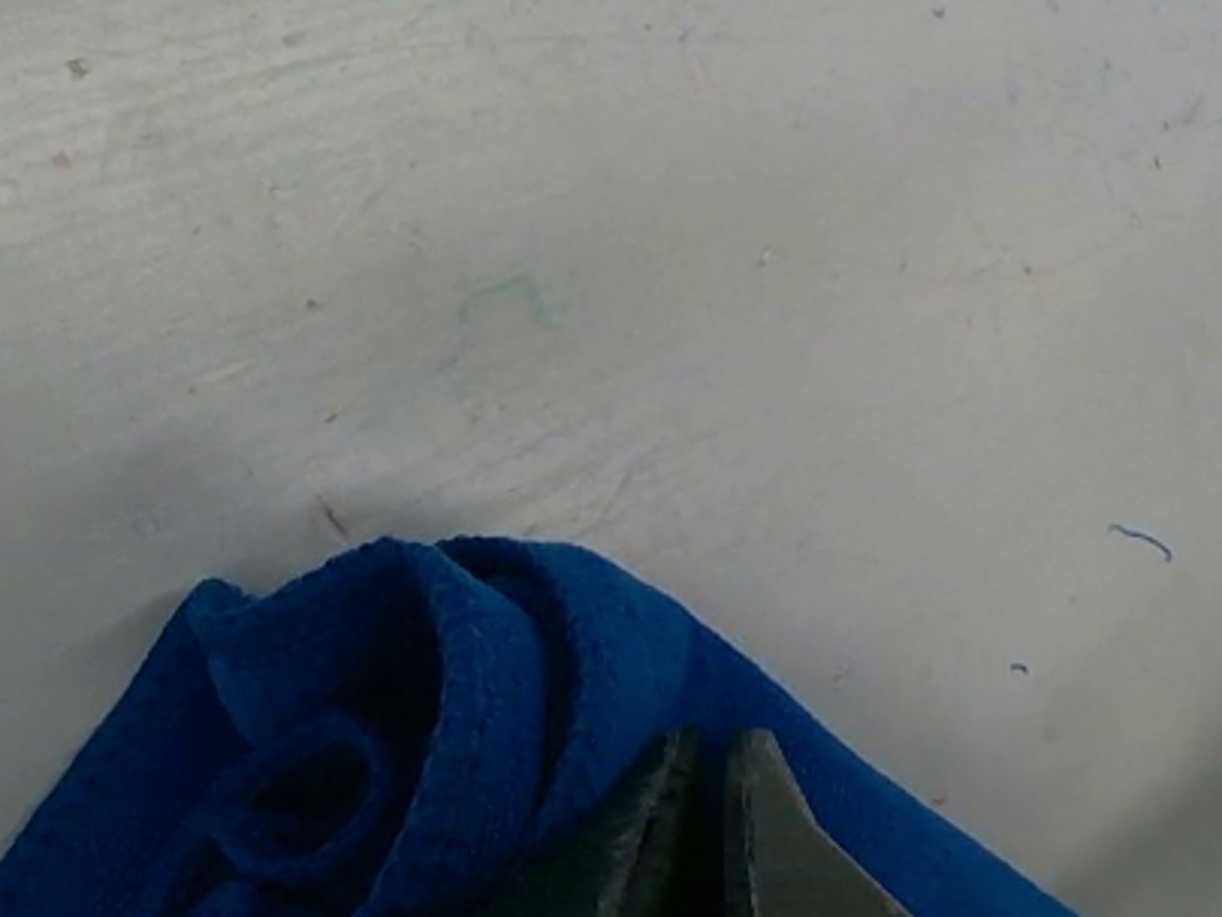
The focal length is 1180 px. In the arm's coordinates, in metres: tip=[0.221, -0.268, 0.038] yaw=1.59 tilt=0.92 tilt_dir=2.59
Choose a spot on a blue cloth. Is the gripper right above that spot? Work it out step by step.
Blue cloth: at (327, 761)
Spot straight below the gripper: (597, 698)
Gap right in the picture ≈ -0.044 m
Gap up in the picture ≈ 0.002 m
Picture right, in the arm's axes = (cos(yaw), sin(yaw)) = (cos(1.59), sin(1.59)) = (-0.019, 1.000)
Picture up, in the arm's axes = (-sin(yaw), cos(yaw)) = (-1.000, -0.019)
Move = gap right · picture right + gap up · picture up = -0.044 · (-0.019, 1.000) + 0.002 · (-1.000, -0.019) = (-0.001, -0.044) m
New position = tip + move = (0.221, -0.268) + (-0.001, -0.044) = (0.220, -0.312) m
Distance to move = √((-0.001)² + (-0.044)²) = 0.044 m
Lined up (within 0.02 m)? 0.044 ≥ 0.02, so no
